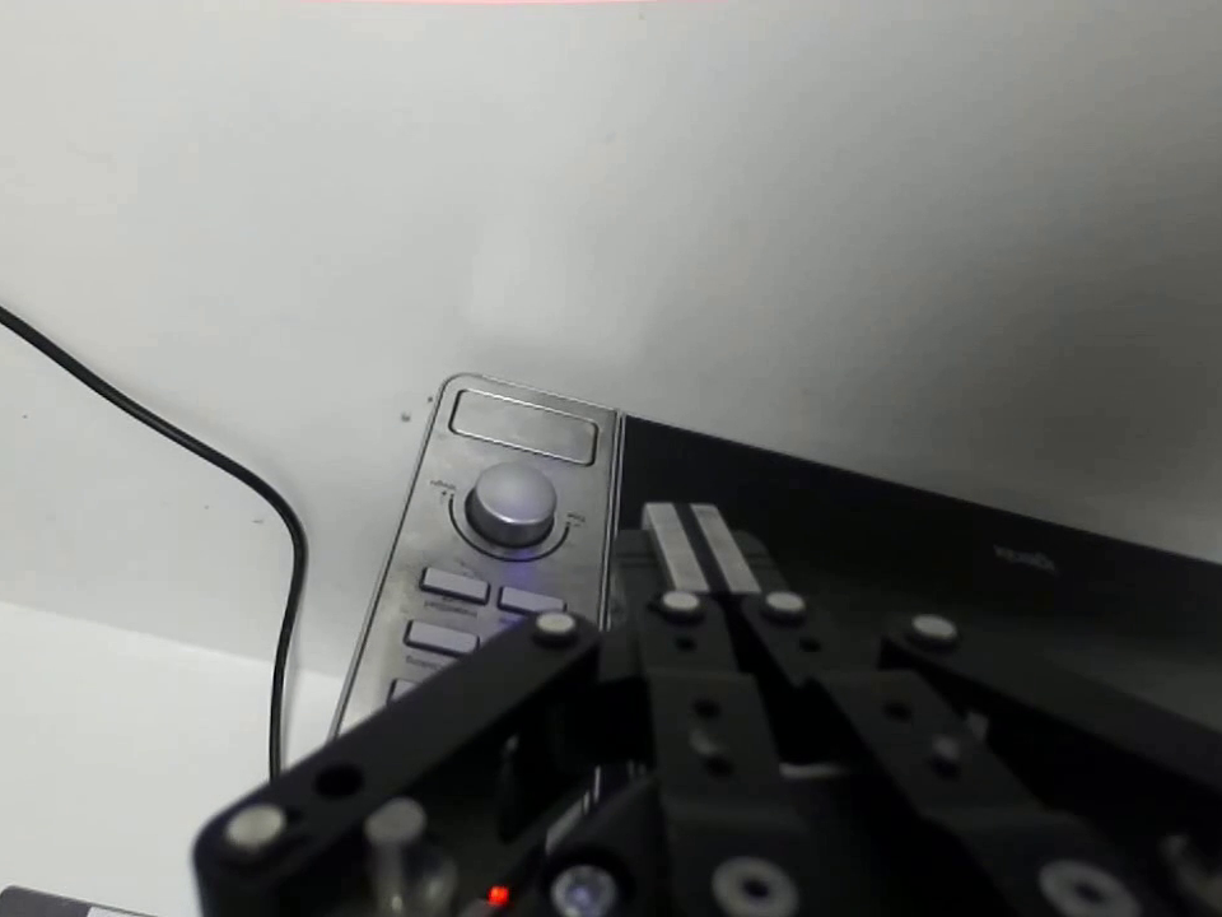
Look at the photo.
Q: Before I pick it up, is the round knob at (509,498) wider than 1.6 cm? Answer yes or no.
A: Yes.
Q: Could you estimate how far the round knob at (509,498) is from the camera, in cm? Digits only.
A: 31
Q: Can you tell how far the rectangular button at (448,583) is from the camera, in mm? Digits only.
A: 294
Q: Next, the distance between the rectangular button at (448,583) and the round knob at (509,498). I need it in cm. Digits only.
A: 4
